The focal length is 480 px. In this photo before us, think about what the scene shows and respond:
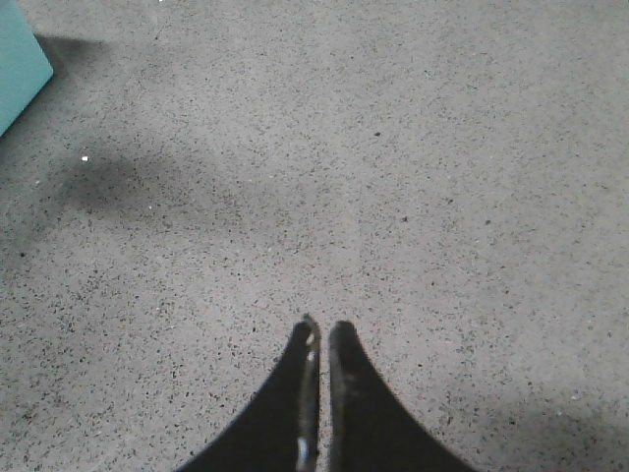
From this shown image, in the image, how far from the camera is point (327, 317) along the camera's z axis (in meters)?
0.332

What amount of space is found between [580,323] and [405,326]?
0.109 metres

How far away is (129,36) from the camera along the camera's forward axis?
54.8 centimetres

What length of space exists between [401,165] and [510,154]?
0.086 metres

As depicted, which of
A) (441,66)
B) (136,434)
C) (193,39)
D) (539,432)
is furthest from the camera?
(193,39)

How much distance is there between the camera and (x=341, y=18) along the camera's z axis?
1.698 feet

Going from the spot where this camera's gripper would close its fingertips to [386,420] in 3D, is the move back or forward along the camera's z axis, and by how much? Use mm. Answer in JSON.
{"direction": "back", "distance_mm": 44}

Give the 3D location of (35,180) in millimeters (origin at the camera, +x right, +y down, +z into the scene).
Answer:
(-256, -41, 440)

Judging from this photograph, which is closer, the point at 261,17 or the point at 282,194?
the point at 282,194

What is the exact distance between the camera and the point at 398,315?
1.070 feet

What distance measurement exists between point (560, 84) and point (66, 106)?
47.2 centimetres

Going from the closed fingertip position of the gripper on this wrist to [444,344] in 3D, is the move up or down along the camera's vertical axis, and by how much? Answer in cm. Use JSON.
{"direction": "down", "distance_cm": 4.5}

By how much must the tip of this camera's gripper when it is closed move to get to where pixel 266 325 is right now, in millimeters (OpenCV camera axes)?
(-36, 38, 216)

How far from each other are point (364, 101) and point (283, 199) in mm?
127

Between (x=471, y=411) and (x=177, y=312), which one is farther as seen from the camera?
(x=177, y=312)

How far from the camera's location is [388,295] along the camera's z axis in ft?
1.099

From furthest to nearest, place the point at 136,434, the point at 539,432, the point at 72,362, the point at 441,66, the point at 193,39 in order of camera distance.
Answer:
the point at 193,39
the point at 441,66
the point at 72,362
the point at 136,434
the point at 539,432

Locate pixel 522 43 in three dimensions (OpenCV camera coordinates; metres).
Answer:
(0.193, -0.172, 0.459)

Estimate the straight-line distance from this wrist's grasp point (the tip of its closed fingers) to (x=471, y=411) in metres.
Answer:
0.209

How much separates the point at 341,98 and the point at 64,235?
0.880ft

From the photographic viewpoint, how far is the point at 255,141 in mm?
434

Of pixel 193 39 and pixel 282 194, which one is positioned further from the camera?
pixel 193 39

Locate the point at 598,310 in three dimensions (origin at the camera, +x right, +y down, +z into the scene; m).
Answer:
(0.180, 0.054, 0.312)

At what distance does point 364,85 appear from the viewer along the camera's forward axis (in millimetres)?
456

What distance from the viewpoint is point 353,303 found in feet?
1.098

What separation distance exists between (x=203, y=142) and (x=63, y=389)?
9.02 inches

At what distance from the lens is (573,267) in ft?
1.081
